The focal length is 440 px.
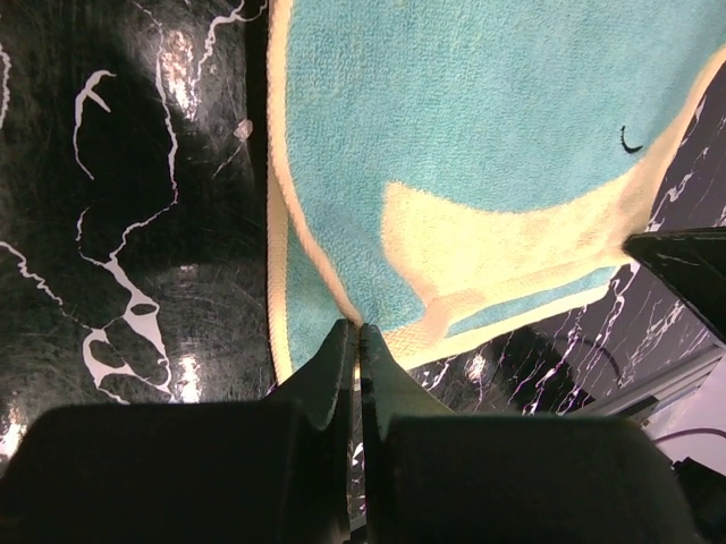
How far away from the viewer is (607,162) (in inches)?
8.89

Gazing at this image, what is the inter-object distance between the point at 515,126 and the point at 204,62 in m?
0.123

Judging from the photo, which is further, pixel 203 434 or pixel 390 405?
pixel 390 405

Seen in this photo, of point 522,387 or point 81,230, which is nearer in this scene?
point 81,230

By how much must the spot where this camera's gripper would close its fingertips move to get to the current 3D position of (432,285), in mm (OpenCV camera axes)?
(33, -15, 54)

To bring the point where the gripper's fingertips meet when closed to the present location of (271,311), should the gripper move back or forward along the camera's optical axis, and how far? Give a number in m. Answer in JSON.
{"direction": "forward", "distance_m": 0.020}

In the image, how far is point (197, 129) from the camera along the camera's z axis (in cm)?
12.4

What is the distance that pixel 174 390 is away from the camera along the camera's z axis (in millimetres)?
165

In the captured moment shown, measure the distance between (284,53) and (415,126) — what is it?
2.10 inches

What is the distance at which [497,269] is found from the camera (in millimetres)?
223

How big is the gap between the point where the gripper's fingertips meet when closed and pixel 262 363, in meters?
0.054

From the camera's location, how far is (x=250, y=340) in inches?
6.77

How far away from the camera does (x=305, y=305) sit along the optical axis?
17.7 centimetres

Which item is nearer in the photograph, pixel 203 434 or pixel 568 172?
pixel 203 434

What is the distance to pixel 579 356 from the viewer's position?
364 millimetres

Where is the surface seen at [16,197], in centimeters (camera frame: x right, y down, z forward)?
(-8.7, -2.0, 10.9)

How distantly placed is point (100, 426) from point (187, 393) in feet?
0.486

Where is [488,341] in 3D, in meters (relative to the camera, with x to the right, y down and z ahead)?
(0.076, 0.040, 0.272)

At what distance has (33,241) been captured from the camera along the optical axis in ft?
0.381

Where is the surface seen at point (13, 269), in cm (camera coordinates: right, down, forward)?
(-9.4, -0.2, 11.7)

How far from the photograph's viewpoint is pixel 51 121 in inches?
4.15

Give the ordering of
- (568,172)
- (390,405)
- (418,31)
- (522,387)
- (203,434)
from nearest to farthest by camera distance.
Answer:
1. (203,434)
2. (390,405)
3. (418,31)
4. (568,172)
5. (522,387)

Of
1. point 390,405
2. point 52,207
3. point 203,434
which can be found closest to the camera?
point 203,434

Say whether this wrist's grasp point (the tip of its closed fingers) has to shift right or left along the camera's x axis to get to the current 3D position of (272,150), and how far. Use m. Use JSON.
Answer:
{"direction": "left", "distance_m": 0.026}

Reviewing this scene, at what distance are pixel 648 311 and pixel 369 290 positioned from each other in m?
0.335

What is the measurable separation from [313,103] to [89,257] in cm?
8.0

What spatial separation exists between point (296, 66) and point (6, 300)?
104 mm
